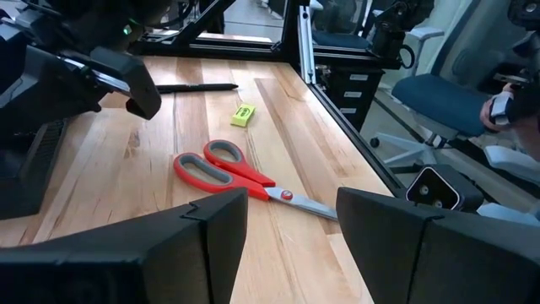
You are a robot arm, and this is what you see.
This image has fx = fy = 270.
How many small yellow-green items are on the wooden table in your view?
There is one small yellow-green item on the table.
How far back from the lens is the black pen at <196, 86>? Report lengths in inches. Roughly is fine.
16 inches
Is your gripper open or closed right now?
It is open.
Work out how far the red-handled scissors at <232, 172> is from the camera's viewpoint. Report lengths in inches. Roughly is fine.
11 inches
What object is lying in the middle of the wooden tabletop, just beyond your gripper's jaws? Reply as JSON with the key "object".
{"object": "scissors"}
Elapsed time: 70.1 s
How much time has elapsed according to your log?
The elapsed time is 70.1 s.
